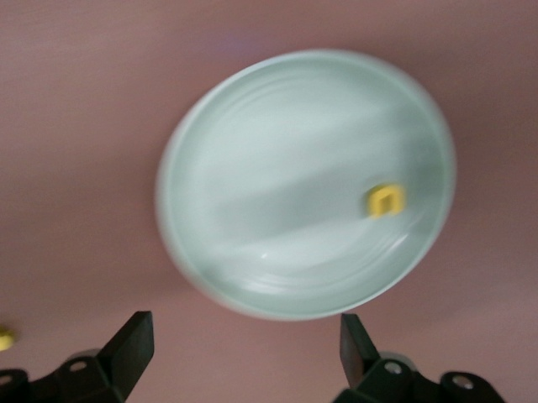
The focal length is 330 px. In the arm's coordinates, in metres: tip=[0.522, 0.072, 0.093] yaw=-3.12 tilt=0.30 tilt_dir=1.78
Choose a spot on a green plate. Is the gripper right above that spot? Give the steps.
Green plate: at (277, 167)
Spot straight below the gripper: (248, 230)
Gap right in the image ≈ 0.023 m
Gap up in the image ≈ 0.051 m
Image right, in the arm's axes = (cos(yaw), sin(yaw)) = (cos(-3.12), sin(-3.12)) = (-1.000, -0.022)
Image up, in the arm's axes = (-sin(yaw), cos(yaw)) = (0.022, -1.000)
Move = gap right × image right + gap up × image up = 0.023 × (-1.000, -0.022) + 0.051 × (0.022, -1.000) = (-0.022, -0.052) m
Goal = tip + move = (0.522, 0.072) + (-0.022, -0.052) = (0.500, 0.020) m
Distance to move = √((-0.022)² + (-0.052)²) = 0.056 m
Lined up (within 0.02 m)? 0.056 ≥ 0.02, so no
